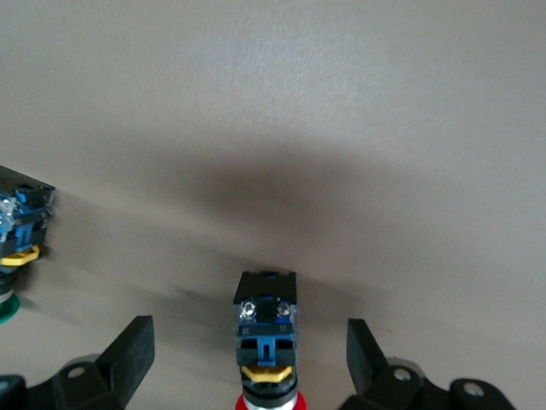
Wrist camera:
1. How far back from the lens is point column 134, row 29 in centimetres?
About 15.3 centimetres from the camera.
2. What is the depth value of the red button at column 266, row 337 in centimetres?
15.1 centimetres from the camera.
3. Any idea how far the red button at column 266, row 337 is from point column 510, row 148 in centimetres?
Around 14.7 centimetres.
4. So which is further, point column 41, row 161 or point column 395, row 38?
It's point column 41, row 161.
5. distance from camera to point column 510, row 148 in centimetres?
15.7 centimetres, roughly.
